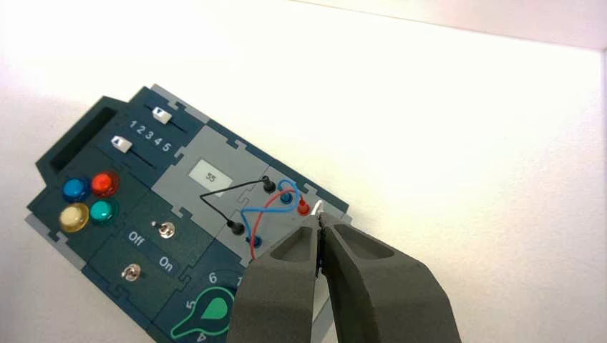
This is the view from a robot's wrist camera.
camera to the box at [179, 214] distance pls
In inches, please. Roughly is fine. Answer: 13 inches.
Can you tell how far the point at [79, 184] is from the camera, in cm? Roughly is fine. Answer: 35 centimeters.
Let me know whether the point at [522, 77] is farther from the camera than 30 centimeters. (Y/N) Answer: Y.
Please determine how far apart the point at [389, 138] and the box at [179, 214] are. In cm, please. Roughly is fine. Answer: 31 centimeters.
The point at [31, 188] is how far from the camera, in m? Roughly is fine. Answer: 0.46 meters.
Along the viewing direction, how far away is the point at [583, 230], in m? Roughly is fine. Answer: 0.39 meters.
